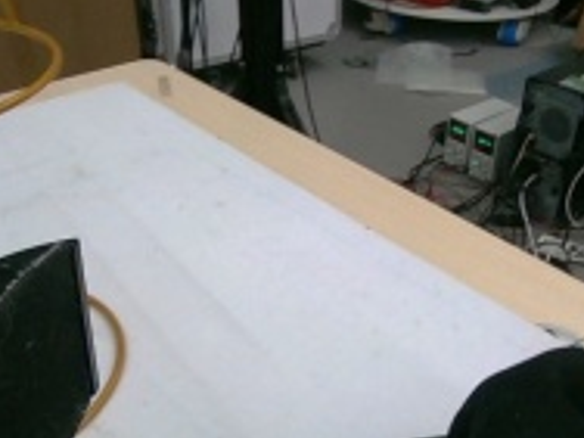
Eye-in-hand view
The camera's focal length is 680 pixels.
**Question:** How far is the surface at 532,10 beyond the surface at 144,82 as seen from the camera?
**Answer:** From the viewpoint, the surface at 532,10 is farther than the surface at 144,82 by approximately 6.9 ft.

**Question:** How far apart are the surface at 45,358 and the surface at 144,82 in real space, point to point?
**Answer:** Between the surface at 45,358 and the surface at 144,82, the distance is 2.5 ft.

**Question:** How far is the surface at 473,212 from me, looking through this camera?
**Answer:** In this image, the depth of the surface at 473,212 is roughly 5.6 ft.

